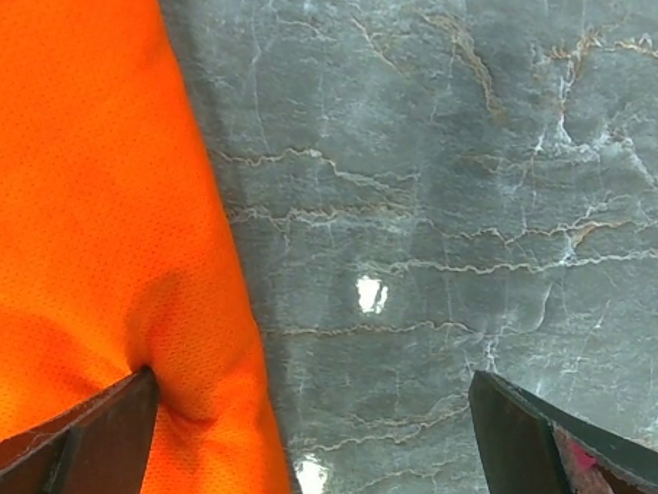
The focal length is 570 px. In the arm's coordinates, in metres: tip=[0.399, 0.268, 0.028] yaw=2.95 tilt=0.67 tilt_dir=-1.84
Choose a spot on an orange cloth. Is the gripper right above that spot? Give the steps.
Orange cloth: at (47, 251)
Spot straight below the gripper: (309, 370)
Error right in the image ~ -0.063 m
Error up in the image ~ 0.037 m
Image right, in the arm's axes = (cos(yaw), sin(yaw)) = (cos(2.95), sin(2.95)) = (-0.982, 0.190)
Image up, in the arm's axes = (-sin(yaw), cos(yaw)) = (-0.190, -0.982)
Move = error right * image right + error up * image up = -0.063 * (-0.982, 0.190) + 0.037 * (-0.190, -0.982) = (0.055, -0.048) m
Target = tip + move = (0.399, 0.268) + (0.055, -0.048) = (0.454, 0.220) m
Distance to move = sqrt(0.055**2 + (-0.048)**2) = 0.073 m
Lined up (within 0.02 m)? 0.073 >= 0.02, so no
